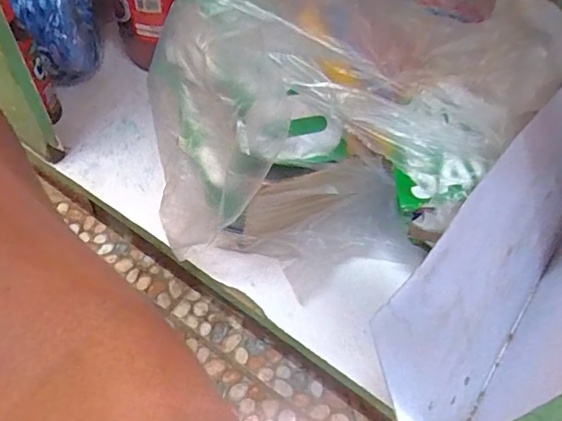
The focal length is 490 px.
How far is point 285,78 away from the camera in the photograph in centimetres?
35.1

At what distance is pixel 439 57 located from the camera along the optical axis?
366mm

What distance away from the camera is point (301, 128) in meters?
0.394

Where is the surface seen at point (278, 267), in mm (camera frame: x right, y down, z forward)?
(-3, 56, 474)

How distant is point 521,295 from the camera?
0.436 m

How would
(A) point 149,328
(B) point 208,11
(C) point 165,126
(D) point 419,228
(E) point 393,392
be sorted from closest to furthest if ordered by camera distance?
(A) point 149,328, (E) point 393,392, (B) point 208,11, (D) point 419,228, (C) point 165,126

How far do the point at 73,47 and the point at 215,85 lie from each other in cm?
29.2

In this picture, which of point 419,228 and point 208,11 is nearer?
point 208,11

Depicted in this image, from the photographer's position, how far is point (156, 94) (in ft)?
1.501

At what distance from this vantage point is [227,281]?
1.522 feet

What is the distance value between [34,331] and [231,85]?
238mm

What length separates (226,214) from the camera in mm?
387

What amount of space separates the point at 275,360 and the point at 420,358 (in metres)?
0.259

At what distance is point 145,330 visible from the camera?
18.3cm

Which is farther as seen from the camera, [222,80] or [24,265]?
[222,80]

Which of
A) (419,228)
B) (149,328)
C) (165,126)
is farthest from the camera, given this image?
(165,126)

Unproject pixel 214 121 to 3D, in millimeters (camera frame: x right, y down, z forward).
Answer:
(-54, -72, 389)

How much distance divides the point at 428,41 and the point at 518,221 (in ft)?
0.487

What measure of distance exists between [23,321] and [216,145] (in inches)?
10.16

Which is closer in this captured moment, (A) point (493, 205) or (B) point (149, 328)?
(B) point (149, 328)

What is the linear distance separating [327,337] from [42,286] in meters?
0.313

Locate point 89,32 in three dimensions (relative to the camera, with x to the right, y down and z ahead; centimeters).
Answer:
(-25.7, -23.9, 64.2)

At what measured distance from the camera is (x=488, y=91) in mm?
345
